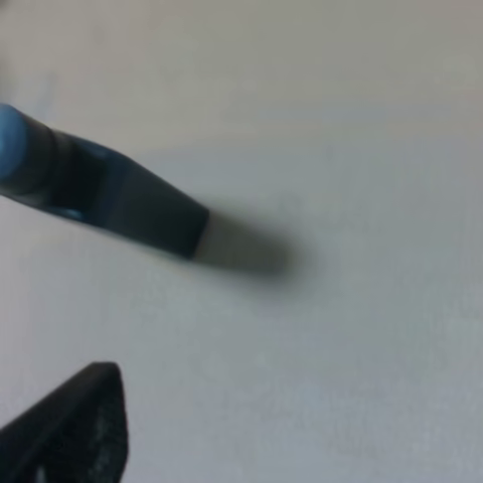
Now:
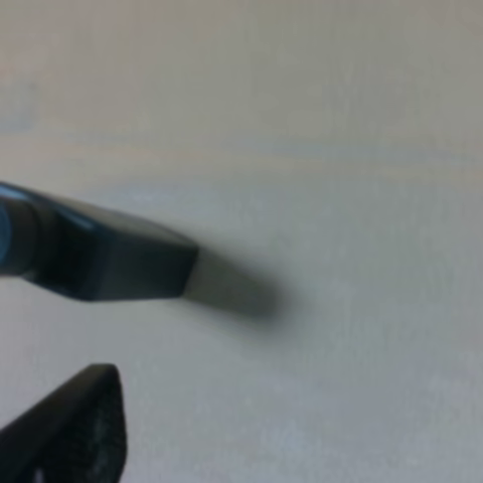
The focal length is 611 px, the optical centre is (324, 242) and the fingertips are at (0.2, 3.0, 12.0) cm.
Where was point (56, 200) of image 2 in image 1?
[73, 134]
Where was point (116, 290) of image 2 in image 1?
[127, 224]
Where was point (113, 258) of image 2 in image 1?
[126, 188]
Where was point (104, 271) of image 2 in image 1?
[116, 200]
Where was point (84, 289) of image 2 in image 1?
[94, 214]
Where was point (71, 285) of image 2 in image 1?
[83, 210]
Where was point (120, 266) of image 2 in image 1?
[132, 200]
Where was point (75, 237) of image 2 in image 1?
[89, 162]
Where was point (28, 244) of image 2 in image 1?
[42, 159]
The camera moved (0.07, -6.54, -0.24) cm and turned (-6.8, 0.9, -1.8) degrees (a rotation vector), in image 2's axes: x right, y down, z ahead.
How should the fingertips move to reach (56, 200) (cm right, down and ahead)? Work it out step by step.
Match in image 1: (73, 134)
Lens distortion: small
With the camera's turn undone = (73, 134) rotated by (6.8, -0.9, 1.8) degrees = (59, 48)
Shift in y = 48 - 200 = -152 px
Pixels from centre = 48 - 242 = -194 px
Depth = (focal length · move down - pixels from centre · move ahead) / shift = (611 · (-6.54) - (-194) · (-0.24)) / (-152) = (-3995.94 - 46.56) / (-152) = -4042.5 / (-152) = 26.6 cm
Right of the camera ≈ -11.5 cm
Down from the camera ≈ -1.8 cm
From the fingertips = (right, down, depth) - fingertips = (-11.5, -1.8, 26.6) - (0.2, 3.0, 12.0) = (-11.7, -4.8, 14.6) cm
Between the fingers? no
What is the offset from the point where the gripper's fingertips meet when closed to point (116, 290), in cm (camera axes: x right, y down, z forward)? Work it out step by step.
Match in image 1: (127, 224)
Lens distortion: small
With the camera's turn undone = (127, 224) rotated by (6.8, -0.9, 1.8) degrees = (116, 144)
Shift in y = 144 - 290 = -146 px
Pixels from centre = 144 - 242 = -98 px
Depth = (focal length · move down - pixels from centre · move ahead) / shift = (611 · (-6.54) - (-98) · (-0.24)) / (-146) = (-3995.94 - 23.52) / (-146) = -4019.46 / (-146) = 27.5 cm
Right of the camera = (x - centre x) · depth / focal length = (116 - 324) · 27.5 / 611 = -9.4 cm
Down from the camera = (y - centre y) · depth / focal length = (290 - 242) · 27.5 / 611 = 2.2 cm
From the fingertips = (right, down, depth) - fingertips = (-9.4, 2.2, 27.5) - (0.2, 3.0, 12.0) = (-9.6, -0.8, 15.5) cm
Between the fingers? no
